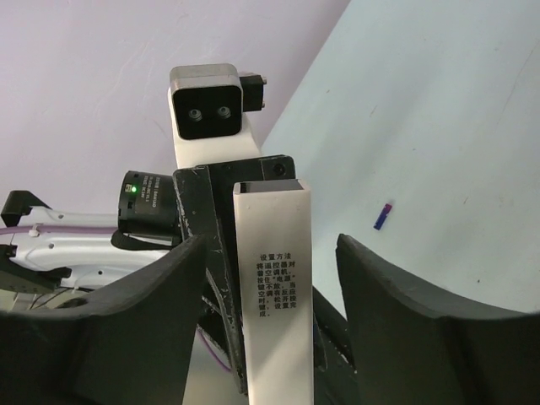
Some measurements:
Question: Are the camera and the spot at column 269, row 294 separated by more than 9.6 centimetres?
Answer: yes

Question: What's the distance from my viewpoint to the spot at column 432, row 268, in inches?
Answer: roughly 17.2 inches

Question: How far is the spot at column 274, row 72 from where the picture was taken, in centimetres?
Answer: roughly 77.4 centimetres

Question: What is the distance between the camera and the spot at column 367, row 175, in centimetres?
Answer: roughly 56.1 centimetres

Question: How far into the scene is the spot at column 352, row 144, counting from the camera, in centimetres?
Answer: roughly 60.6 centimetres

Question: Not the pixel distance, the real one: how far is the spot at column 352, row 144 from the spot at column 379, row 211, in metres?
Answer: roughly 0.148 metres

